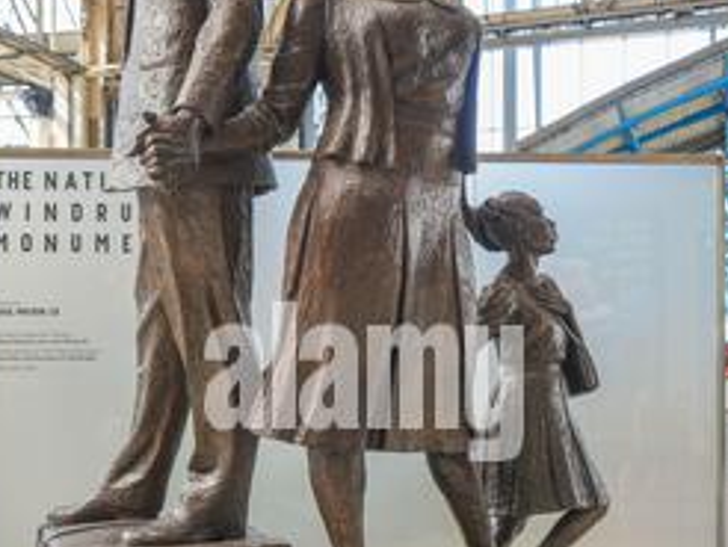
pixel <412, 261> observed depth: 4.0 m
pixel <418, 424> camera distance: 4.0 m
the bronze shoe at <182, 530> depth from viewpoint: 4.2 m
spatial distance the bronze statue of woman at <377, 205> to the bronze statue of child at <543, 394>: 0.9 m
